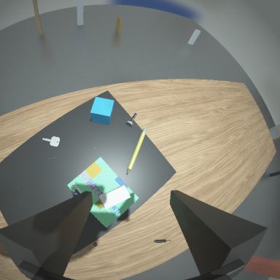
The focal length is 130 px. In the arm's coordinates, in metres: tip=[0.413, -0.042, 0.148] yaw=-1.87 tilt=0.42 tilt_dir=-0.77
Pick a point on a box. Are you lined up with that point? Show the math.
Box: pixel (100, 185)
Spot straight below the gripper: (118, 193)
Offset right in the picture ≈ -0.036 m
Offset up in the picture ≈ 0.014 m
Picture right, in the arm's axes = (cos(yaw), sin(yaw)) = (cos(-1.87), sin(-1.87)) = (-0.295, -0.956)
Picture up, in the arm's axes = (-sin(yaw), cos(yaw)) = (0.956, -0.295)
Move = offset right · picture right + offset up · picture up = -0.036 · (-0.295, -0.956) + 0.014 · (0.956, -0.295) = (0.024, 0.030) m
Goal = tip + move = (0.413, -0.042) + (0.024, 0.030) = (0.437, -0.012) m
Length of the move = √(0.024² + 0.030²) = 0.038 m
Lined up (within 0.02 m)? 0.038 ≥ 0.02, so no
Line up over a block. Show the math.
Block: pixel (115, 197)
Spot straight below the gripper: (118, 193)
Offset right in the picture ≈ -0.007 m
Offset up in the picture ≈ -0.007 m
Picture right, in the arm's axes = (cos(yaw), sin(yaw)) = (cos(-1.87), sin(-1.87)) = (-0.295, -0.956)
Picture up, in the arm's axes = (-sin(yaw), cos(yaw)) = (0.956, -0.295)
Move = offset right · picture right + offset up · picture up = -0.007 · (-0.295, -0.956) + (-0.007) · (0.956, -0.295) = (-0.005, 0.009) m
Goal = tip + move = (0.413, -0.042) + (-0.005, 0.009) = (0.408, -0.033) m
Length of the move = √((-0.005)² + 0.009²) = 0.010 m
Lined up to begin with (within 0.02 m)? 0.010 < 0.02, so yes
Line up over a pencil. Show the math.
Pencil: pixel (136, 150)
Spot straight below the gripper: (118, 193)
Offset right in the picture ≈ 0.058 m
Offset up in the picture ≈ 0.109 m
Picture right, in the arm's axes = (cos(yaw), sin(yaw)) = (cos(-1.87), sin(-1.87)) = (-0.295, -0.956)
Picture up, in the arm's axes = (-sin(yaw), cos(yaw)) = (0.956, -0.295)
Move = offset right · picture right + offset up · picture up = 0.058 · (-0.295, -0.956) + 0.109 · (0.956, -0.295) = (0.087, -0.088) m
Goal = tip + move = (0.413, -0.042) + (0.087, -0.088) = (0.500, -0.130) m
Length of the move = √(0.087² + (-0.088)²) = 0.124 m
Lined up to begin with (within 0.02 m)? 0.124 ≥ 0.02, so no
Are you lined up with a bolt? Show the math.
Bolt: pixel (132, 119)
Spot straight below the gripper: (118, 193)
Offset right in the picture ≈ 0.047 m
Offset up in the picture ≈ 0.203 m
Picture right, in the arm's axes = (cos(yaw), sin(yaw)) = (cos(-1.87), sin(-1.87)) = (-0.295, -0.956)
Picture up, in the arm's axes = (-sin(yaw), cos(yaw)) = (0.956, -0.295)
Move = offset right · picture right + offset up · picture up = 0.047 · (-0.295, -0.956) + 0.203 · (0.956, -0.295) = (0.180, -0.105) m
Goal = tip + move = (0.413, -0.042) + (0.180, -0.105) = (0.593, -0.147) m
Length of the move = √(0.180² + (-0.105)²) = 0.208 m
Lined up (within 0.02 m)? 0.208 ≥ 0.02, so no
